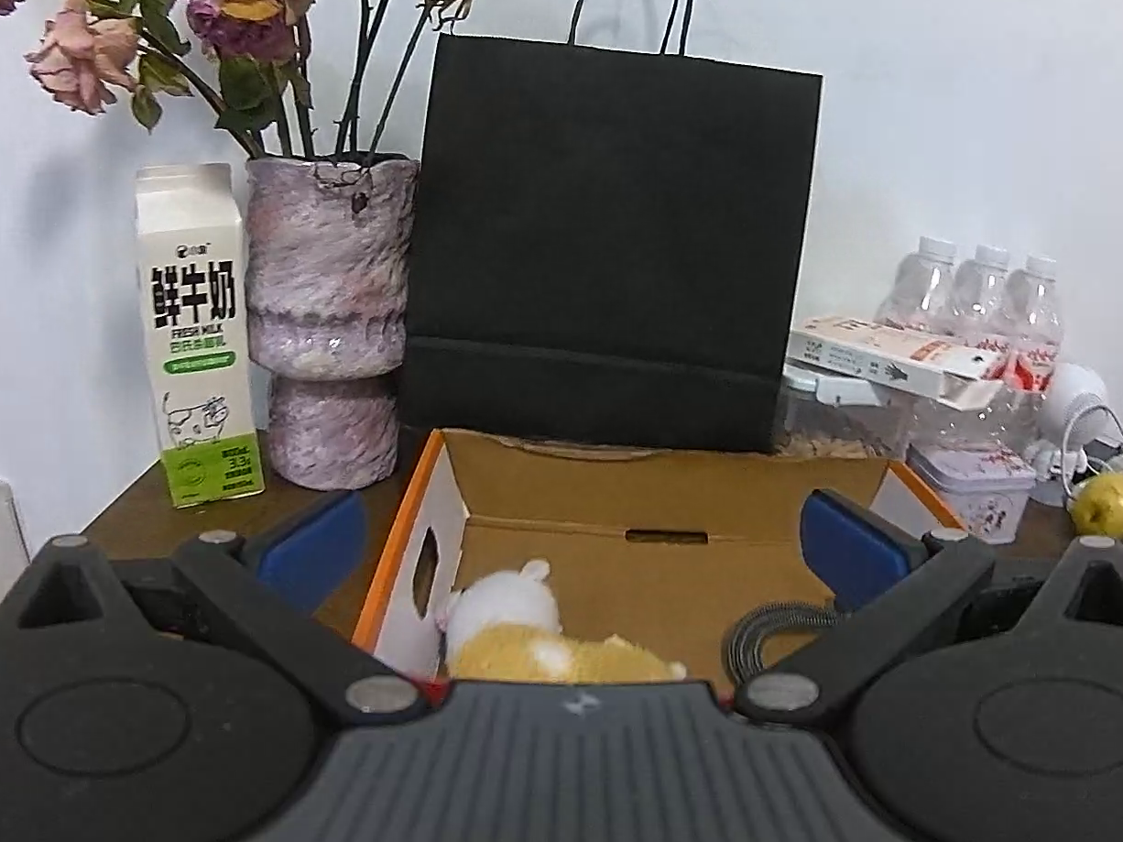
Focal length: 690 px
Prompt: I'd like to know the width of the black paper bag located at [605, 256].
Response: about 25.1 cm

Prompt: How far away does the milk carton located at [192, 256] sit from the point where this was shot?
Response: about 38.6 cm

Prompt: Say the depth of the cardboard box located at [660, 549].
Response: about 45.3 cm

